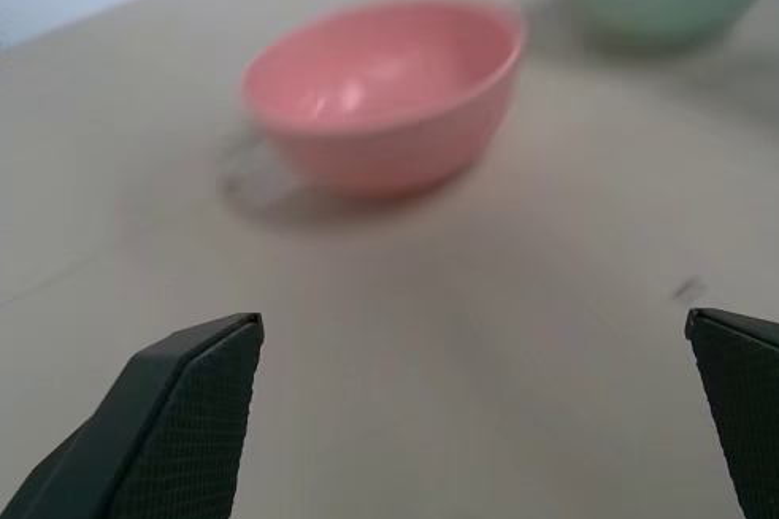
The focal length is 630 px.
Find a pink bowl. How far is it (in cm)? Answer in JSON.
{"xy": [384, 96], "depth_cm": 34.6}
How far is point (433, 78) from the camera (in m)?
0.344
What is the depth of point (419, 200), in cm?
29.0
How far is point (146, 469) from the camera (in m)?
0.062
